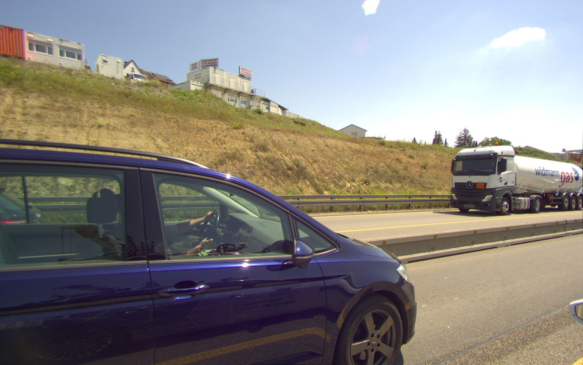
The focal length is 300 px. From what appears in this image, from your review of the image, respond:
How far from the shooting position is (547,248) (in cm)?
718

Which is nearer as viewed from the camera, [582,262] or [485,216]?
[582,262]

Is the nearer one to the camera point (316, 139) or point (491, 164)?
point (491, 164)

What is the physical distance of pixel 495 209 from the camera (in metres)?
18.4

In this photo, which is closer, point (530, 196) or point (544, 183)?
point (530, 196)

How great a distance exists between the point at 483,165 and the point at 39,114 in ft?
86.2

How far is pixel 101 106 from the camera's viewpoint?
65.0 feet

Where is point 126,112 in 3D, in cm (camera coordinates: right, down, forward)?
(-1130, -473, 2025)

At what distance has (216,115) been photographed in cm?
2444

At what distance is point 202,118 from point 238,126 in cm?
281

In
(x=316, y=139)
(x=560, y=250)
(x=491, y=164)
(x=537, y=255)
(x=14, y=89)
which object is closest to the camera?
(x=537, y=255)

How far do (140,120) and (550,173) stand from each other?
27167 millimetres

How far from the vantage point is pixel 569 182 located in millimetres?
21582

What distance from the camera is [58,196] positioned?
1.49 metres

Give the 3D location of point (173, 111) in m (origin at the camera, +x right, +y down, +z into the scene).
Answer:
(-9.05, -5.28, 22.44)

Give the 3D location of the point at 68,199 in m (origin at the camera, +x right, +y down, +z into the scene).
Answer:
(-1.04, 0.06, 1.38)

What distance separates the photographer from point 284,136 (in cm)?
2543

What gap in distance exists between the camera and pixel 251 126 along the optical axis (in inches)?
981

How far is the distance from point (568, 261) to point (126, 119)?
2191cm

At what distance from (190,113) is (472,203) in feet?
66.2

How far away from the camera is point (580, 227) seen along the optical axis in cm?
1046

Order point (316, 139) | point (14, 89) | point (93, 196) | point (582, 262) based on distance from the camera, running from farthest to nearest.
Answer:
1. point (316, 139)
2. point (14, 89)
3. point (582, 262)
4. point (93, 196)

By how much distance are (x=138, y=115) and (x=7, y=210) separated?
2070 centimetres
